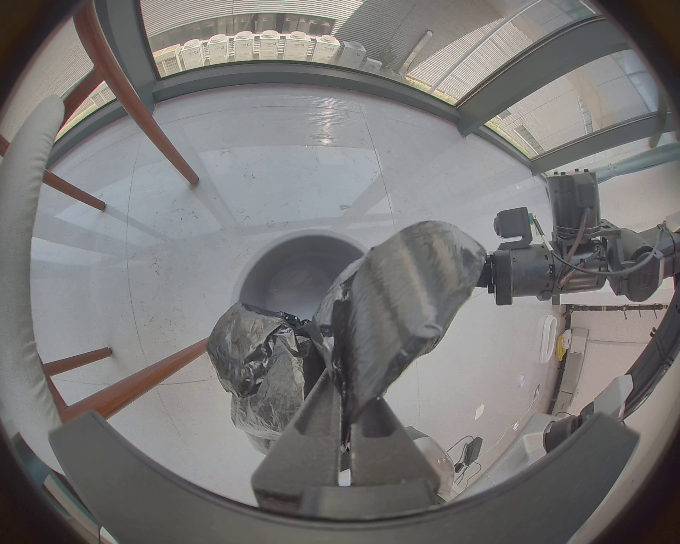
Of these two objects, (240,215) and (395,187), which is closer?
(240,215)

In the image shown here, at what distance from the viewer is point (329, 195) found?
506 mm

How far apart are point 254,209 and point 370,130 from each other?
1.668 ft

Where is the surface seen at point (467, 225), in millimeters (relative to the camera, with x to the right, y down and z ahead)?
(562, -205, 694)

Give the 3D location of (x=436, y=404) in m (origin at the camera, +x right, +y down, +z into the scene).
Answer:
(0.401, 0.547, 0.605)

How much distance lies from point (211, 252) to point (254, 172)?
24.5 centimetres

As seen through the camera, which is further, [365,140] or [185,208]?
[365,140]

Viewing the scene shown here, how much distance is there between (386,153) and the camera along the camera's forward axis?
581 millimetres

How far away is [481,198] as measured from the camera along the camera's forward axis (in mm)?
756

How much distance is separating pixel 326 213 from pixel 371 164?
0.248 meters

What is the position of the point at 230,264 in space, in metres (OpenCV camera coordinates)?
(-0.270, -0.019, 0.416)

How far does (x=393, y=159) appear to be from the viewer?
1.928 ft

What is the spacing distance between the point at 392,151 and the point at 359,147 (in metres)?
0.137

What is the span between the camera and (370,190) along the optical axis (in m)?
0.550

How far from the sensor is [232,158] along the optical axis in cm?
42.0

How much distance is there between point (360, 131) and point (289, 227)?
0.443 m

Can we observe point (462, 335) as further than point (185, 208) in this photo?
Yes

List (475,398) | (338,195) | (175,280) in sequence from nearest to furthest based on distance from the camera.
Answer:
(175,280), (338,195), (475,398)

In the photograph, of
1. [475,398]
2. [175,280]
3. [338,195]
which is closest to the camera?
[175,280]

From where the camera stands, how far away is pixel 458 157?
72.6 cm

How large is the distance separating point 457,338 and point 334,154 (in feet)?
2.687

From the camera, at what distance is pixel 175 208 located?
369 mm

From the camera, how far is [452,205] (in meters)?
0.670
